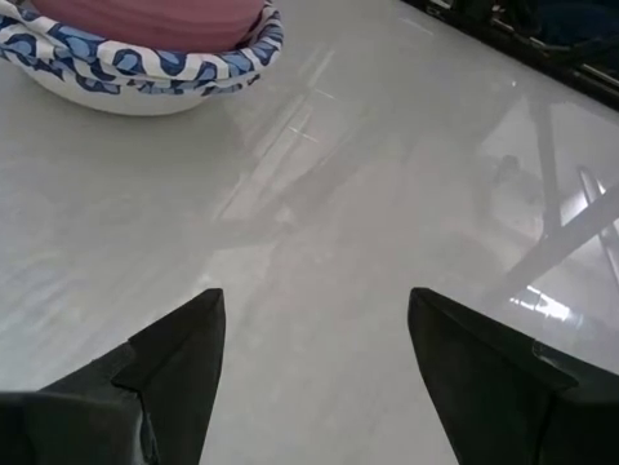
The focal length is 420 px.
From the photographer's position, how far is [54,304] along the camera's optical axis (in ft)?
0.526

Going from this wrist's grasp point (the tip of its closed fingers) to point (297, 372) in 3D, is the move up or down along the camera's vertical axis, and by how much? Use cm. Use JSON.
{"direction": "down", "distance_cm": 4.1}

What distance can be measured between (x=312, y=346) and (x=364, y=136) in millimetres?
195

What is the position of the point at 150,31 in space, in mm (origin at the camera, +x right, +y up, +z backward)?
(-69, 87, -176)

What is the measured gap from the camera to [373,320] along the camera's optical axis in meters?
0.216

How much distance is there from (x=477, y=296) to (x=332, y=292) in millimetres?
98

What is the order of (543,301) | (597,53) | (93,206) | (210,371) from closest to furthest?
(210,371) → (93,206) → (543,301) → (597,53)

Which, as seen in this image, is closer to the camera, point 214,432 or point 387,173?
point 214,432

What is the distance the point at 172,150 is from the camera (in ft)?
0.802

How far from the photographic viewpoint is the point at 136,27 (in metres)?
0.174

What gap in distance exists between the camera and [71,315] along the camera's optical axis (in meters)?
0.160

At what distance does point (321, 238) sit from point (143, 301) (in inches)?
4.18

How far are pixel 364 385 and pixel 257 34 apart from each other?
0.187 metres

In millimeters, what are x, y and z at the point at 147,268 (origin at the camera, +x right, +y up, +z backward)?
(-75, -16, -187)

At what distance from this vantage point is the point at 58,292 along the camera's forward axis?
0.538 ft

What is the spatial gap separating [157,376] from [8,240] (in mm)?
153

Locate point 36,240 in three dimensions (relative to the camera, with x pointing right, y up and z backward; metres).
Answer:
(-0.120, -0.004, -0.175)

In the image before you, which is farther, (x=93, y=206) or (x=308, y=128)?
(x=308, y=128)

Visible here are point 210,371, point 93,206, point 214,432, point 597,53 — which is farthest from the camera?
point 597,53

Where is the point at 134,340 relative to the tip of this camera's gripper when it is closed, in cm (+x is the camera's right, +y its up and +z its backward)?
(-3.4, 0.0, 3.6)

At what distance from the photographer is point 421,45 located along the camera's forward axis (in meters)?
0.522

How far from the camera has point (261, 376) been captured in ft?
0.571

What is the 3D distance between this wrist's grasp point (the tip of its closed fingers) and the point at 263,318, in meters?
0.089

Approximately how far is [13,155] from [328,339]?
0.596 ft

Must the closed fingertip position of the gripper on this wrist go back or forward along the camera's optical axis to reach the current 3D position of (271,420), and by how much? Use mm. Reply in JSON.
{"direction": "forward", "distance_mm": 54}

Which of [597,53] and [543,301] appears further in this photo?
[597,53]

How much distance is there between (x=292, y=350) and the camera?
188mm
